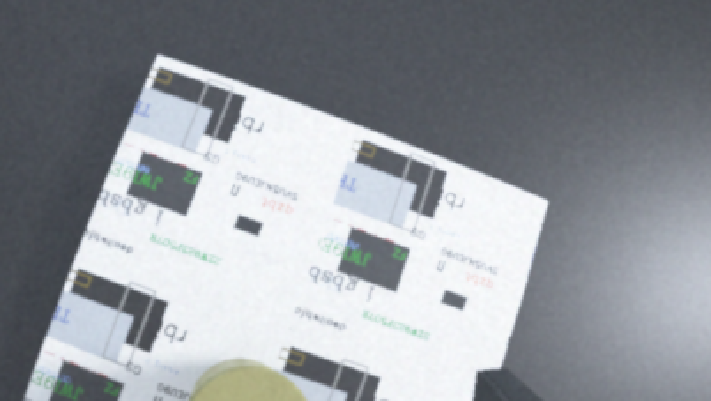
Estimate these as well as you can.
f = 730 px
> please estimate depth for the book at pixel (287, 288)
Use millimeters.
263 mm
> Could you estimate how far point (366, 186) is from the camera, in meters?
0.276 m
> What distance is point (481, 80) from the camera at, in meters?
0.318 m
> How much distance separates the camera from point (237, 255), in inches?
10.3 in
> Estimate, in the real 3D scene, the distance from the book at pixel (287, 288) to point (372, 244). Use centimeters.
3.6 cm
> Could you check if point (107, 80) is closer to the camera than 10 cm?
no
